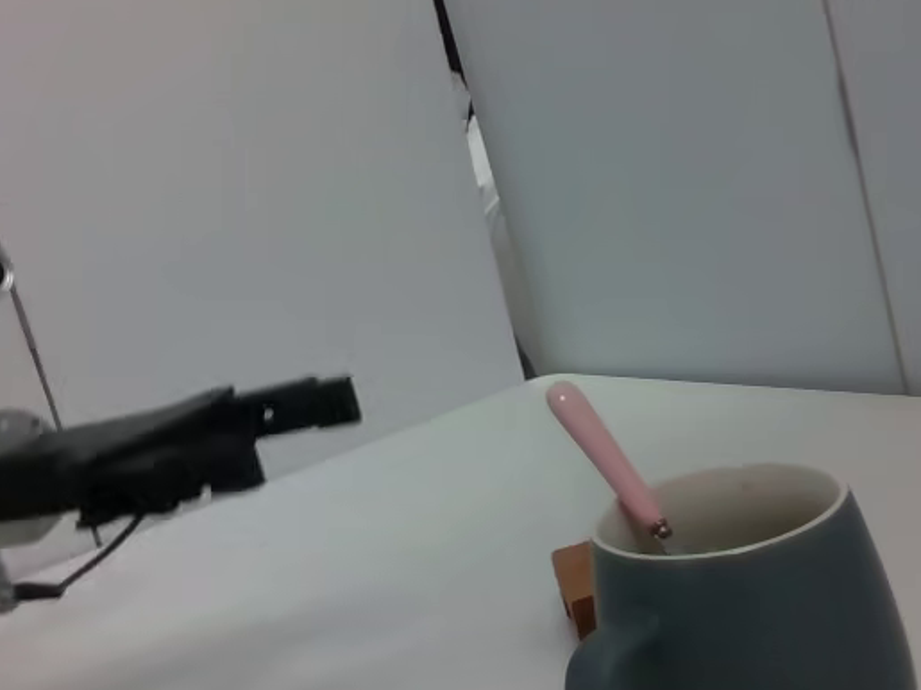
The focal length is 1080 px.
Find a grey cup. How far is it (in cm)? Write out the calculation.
Position in the image: (762, 637)
Endpoints: (599, 621), (900, 621)
Size in the image = 900 − 599 = 301 px
Real size ≈ 8.5 cm
Depth = focal length × real size ÷ size in the image = 1080 × 8.5 ÷ 301 = 30.5 cm
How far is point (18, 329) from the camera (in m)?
0.843
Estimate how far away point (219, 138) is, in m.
0.904
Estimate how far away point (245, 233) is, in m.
0.917
